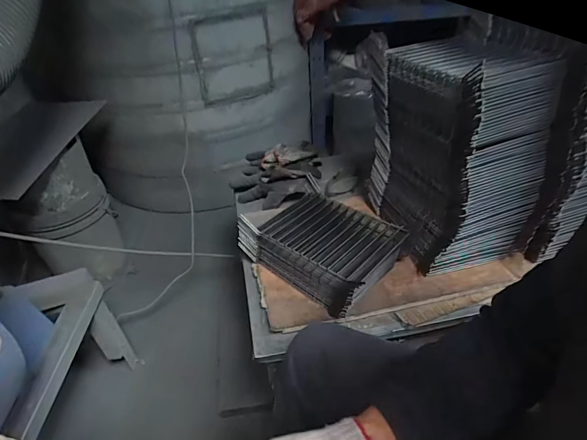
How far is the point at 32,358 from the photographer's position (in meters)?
0.780

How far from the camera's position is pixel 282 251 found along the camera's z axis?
0.743 meters

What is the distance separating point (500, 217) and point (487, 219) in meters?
0.037

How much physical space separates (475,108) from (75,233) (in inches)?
50.39

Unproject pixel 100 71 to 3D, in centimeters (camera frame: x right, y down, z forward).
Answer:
(-69.2, -53.2, 136.1)

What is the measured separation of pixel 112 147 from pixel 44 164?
0.301m

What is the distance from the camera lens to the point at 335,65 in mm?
2495

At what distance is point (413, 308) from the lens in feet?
2.393

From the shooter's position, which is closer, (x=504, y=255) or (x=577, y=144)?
(x=577, y=144)

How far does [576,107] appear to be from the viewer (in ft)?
2.127

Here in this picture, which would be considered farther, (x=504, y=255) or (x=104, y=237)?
(x=104, y=237)

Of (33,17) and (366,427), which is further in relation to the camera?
(33,17)

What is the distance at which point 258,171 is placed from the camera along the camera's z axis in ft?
3.457

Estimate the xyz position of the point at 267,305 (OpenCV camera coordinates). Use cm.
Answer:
(-5.0, 16.1, 71.7)

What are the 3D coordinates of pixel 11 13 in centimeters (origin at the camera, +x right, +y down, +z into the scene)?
(-57.4, -42.1, 77.3)

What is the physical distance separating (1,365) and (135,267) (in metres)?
0.926

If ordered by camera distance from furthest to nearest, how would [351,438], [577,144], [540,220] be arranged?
[540,220]
[577,144]
[351,438]

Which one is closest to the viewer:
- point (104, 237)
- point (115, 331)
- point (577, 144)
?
point (577, 144)

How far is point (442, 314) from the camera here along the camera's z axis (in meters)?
0.720

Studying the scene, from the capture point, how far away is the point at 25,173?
140.8 centimetres

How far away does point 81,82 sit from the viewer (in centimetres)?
142.4

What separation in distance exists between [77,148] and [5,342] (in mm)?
814

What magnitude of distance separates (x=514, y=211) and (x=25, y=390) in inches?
39.93
